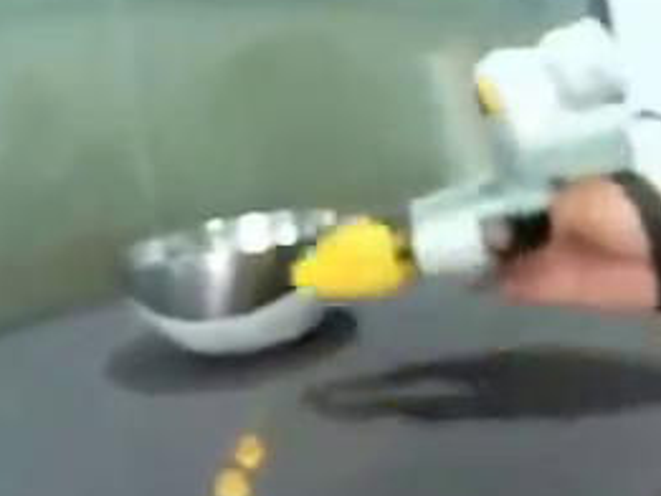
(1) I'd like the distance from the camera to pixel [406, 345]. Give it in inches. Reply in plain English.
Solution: The range from the camera to pixel [406, 345] is 14.9 inches.
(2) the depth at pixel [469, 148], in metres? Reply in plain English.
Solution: The depth of pixel [469, 148] is 1.091 metres.
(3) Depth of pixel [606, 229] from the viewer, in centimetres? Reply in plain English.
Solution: The z-distance from the camera to pixel [606, 229] is 23.8 centimetres.
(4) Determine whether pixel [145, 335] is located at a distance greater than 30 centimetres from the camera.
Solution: yes
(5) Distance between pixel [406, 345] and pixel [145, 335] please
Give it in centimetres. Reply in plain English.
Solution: The distance of pixel [406, 345] from pixel [145, 335] is about 25.6 centimetres.
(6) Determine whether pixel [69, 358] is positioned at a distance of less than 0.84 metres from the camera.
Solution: yes
